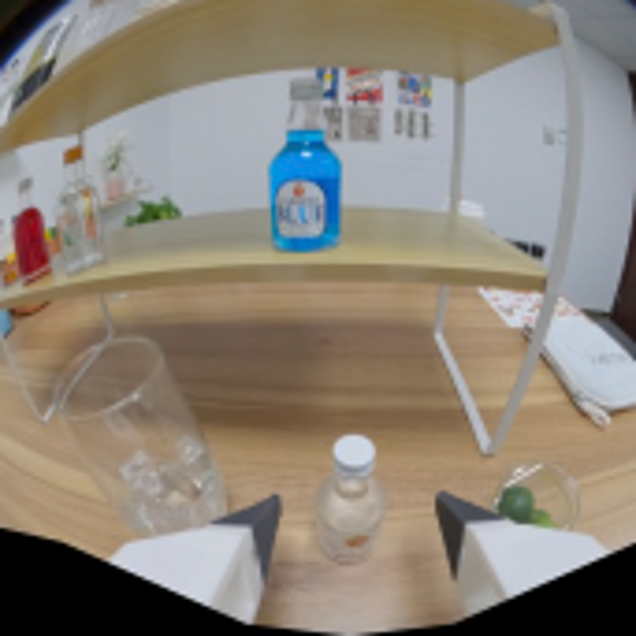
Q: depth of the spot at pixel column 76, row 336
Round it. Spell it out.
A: Forty-three centimetres
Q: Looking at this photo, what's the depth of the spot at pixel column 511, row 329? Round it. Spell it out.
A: Forty-one centimetres
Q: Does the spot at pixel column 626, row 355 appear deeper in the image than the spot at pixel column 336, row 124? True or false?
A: False
